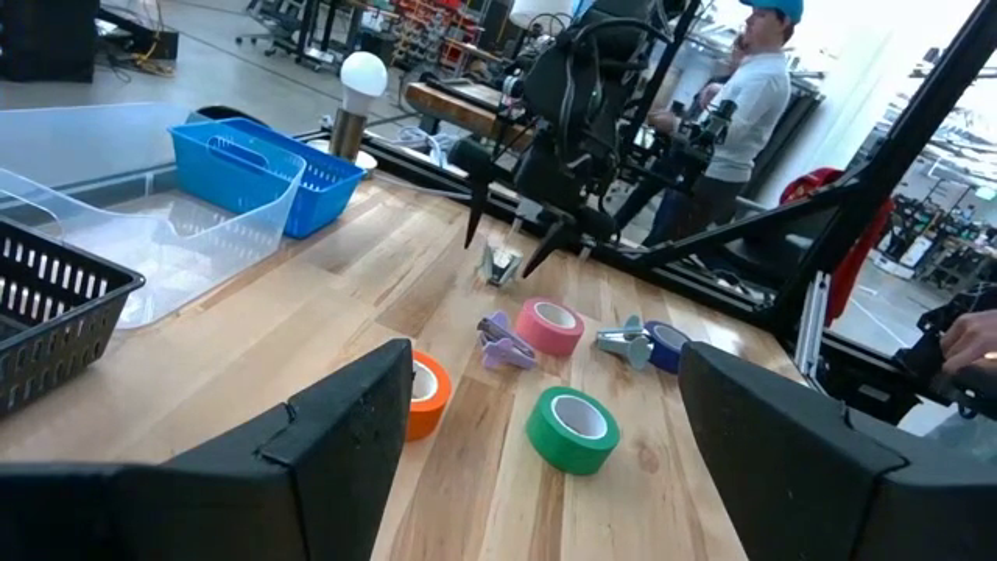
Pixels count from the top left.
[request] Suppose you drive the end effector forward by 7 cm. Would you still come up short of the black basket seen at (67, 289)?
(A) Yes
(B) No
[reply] (A) Yes
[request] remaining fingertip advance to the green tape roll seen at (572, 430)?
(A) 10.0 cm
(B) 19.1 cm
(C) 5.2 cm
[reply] (B) 19.1 cm
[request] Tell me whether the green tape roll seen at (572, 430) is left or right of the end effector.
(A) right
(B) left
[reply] (A) right
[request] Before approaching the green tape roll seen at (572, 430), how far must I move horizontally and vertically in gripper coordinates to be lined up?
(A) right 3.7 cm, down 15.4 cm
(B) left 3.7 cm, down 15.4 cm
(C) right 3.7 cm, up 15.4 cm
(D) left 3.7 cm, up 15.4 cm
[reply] (A) right 3.7 cm, down 15.4 cm
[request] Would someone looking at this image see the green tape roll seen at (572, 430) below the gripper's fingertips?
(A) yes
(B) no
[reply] (A) yes
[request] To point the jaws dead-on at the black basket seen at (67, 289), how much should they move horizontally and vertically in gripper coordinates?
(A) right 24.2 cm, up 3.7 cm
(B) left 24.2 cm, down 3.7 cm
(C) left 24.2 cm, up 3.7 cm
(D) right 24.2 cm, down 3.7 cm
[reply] (B) left 24.2 cm, down 3.7 cm
